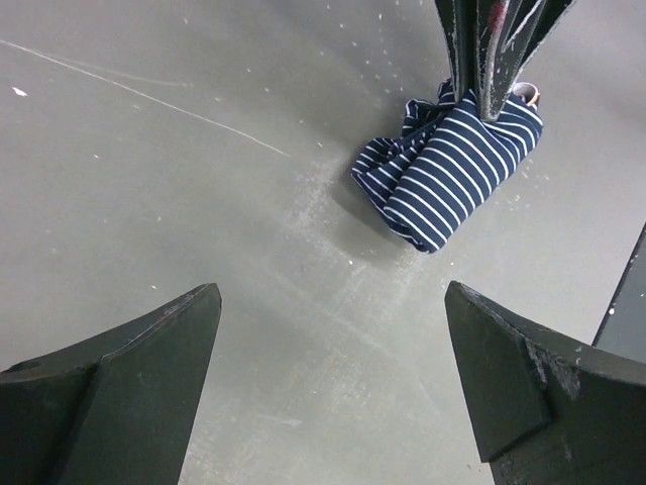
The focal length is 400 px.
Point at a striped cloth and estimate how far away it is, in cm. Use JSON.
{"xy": [425, 179], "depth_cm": 21.2}
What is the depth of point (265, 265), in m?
0.239
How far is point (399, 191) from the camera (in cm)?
21.6
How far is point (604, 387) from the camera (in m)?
0.062
